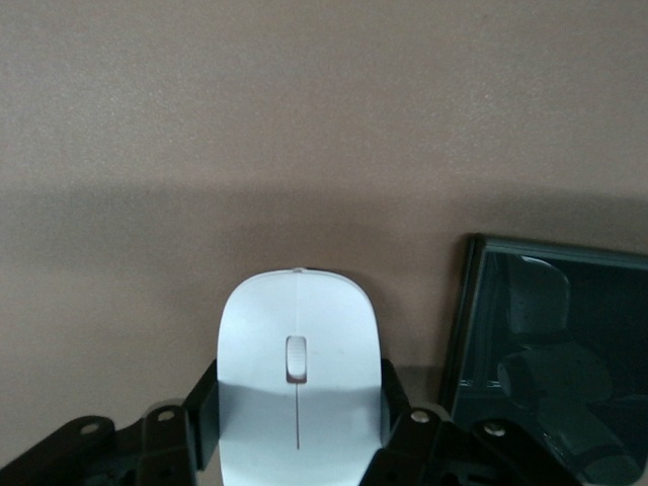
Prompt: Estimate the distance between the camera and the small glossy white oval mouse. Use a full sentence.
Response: The distance from the camera to the small glossy white oval mouse comes out to 133 mm.

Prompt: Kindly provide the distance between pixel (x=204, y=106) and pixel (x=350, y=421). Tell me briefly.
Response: The Euclidean distance from pixel (x=204, y=106) to pixel (x=350, y=421) measures 119 mm.

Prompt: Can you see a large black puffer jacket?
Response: No

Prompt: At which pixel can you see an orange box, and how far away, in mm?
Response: I can't tell, because I don't see any orange box.

